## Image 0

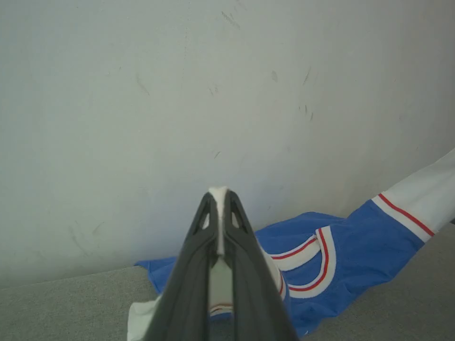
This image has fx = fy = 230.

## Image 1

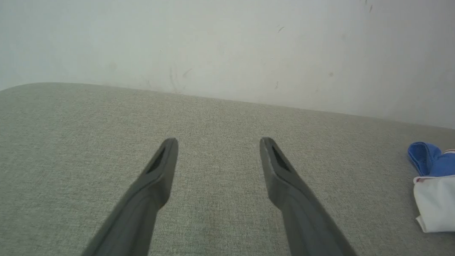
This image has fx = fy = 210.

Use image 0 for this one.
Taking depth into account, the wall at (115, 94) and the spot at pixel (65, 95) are 6 cm apart.
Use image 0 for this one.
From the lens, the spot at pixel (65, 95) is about 28 cm away.
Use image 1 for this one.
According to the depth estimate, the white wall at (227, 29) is 44 cm from the camera.
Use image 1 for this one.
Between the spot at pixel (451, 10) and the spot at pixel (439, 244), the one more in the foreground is the spot at pixel (439, 244).
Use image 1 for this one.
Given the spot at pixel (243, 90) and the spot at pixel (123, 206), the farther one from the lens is the spot at pixel (243, 90).
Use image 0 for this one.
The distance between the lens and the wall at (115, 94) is 30 cm.
